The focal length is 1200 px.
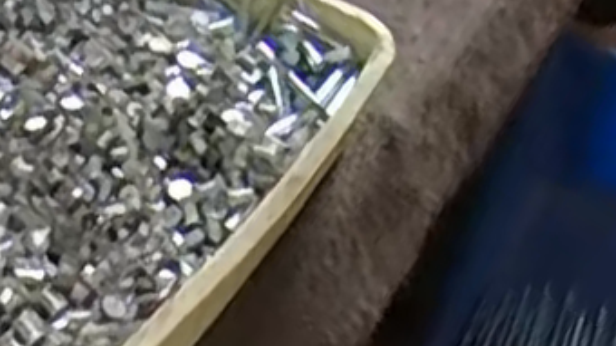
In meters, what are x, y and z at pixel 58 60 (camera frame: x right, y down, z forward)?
(-0.080, -0.036, 0.389)

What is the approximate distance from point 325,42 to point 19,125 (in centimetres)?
11.7

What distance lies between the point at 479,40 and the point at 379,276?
134mm

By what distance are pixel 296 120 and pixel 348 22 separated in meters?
0.05

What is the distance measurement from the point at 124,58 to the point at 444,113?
0.455ft

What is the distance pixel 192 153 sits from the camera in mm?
367

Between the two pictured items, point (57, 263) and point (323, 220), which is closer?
point (57, 263)

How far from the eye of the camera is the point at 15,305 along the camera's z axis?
0.31 m

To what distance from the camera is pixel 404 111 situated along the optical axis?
0.45 metres

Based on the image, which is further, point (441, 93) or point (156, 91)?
point (441, 93)

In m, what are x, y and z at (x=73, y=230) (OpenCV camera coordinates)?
(-0.066, 0.016, 0.336)

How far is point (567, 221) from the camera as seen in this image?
35.22 inches

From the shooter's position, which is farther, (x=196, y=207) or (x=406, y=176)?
(x=406, y=176)

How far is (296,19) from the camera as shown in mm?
426

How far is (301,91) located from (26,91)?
0.09 meters

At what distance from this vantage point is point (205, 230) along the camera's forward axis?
1.134 ft

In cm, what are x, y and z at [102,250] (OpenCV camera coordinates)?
(-5.8, 2.2, 33.6)

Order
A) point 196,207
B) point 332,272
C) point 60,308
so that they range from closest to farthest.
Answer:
point 60,308 → point 196,207 → point 332,272

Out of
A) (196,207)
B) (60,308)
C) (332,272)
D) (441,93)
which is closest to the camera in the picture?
(60,308)

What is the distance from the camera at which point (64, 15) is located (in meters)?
0.41

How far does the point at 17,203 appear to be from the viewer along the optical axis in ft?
1.11

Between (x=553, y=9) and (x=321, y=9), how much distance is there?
0.571ft

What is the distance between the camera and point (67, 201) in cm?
34.2
